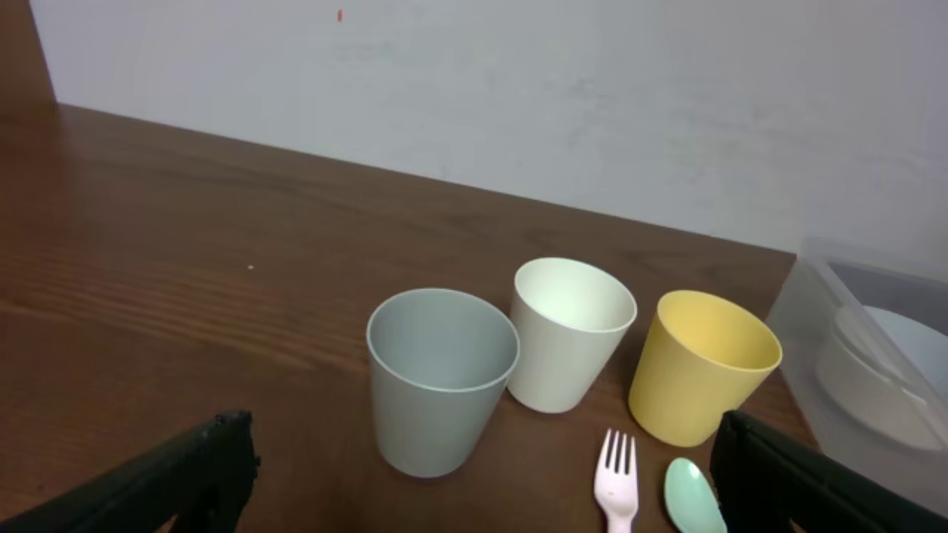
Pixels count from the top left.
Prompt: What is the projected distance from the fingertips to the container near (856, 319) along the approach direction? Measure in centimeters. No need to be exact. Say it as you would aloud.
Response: twenty centimetres

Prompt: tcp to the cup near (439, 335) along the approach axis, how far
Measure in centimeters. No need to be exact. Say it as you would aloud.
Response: seventeen centimetres

